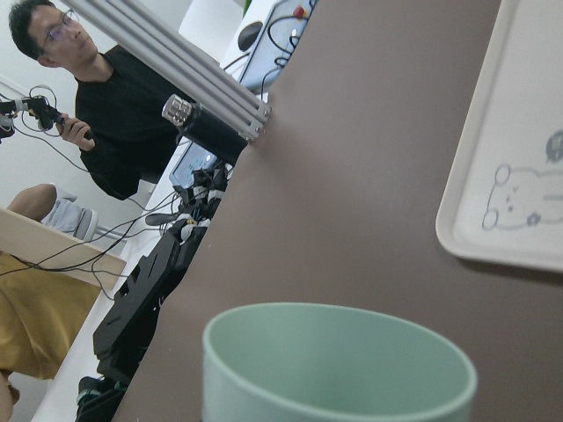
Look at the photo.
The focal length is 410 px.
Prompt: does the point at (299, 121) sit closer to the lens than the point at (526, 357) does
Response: no

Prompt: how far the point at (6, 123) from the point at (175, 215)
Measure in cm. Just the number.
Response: 52.0

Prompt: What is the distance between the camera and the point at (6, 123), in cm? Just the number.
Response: 106.5

